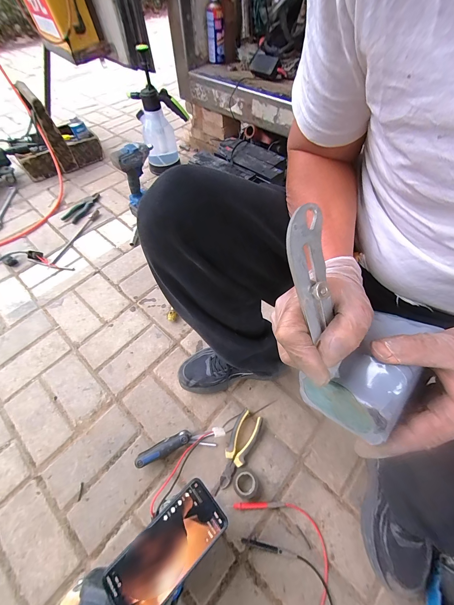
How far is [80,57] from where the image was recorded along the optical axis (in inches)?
39.84

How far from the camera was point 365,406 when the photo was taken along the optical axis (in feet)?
0.608

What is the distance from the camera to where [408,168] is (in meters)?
0.203

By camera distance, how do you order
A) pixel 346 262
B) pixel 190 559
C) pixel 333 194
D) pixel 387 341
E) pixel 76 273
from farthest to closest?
pixel 76 273 → pixel 190 559 → pixel 333 194 → pixel 346 262 → pixel 387 341

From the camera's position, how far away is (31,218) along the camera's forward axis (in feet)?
3.178

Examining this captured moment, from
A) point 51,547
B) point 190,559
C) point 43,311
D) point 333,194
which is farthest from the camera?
point 43,311

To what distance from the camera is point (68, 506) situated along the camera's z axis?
49.6cm

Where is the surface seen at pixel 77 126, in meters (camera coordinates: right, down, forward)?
(-0.665, -0.785, 1.099)

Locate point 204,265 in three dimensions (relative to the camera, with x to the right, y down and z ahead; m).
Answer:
(-0.027, -0.044, 0.294)

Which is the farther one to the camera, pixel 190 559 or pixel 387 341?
pixel 190 559

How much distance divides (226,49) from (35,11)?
0.731m

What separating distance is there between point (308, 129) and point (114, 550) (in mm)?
740

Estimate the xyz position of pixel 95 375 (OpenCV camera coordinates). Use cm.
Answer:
(-34.1, 18.9, 64.2)

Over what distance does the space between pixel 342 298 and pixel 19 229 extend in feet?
3.894

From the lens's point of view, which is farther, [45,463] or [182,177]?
[45,463]

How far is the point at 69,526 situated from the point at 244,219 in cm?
65.4

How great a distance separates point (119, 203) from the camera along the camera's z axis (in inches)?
40.21

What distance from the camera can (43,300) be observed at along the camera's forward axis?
768 mm

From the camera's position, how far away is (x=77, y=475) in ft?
1.717

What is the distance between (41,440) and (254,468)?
1.581ft

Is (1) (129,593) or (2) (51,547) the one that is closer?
(1) (129,593)

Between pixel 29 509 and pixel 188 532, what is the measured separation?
0.369 meters

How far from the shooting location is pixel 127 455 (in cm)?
54.0
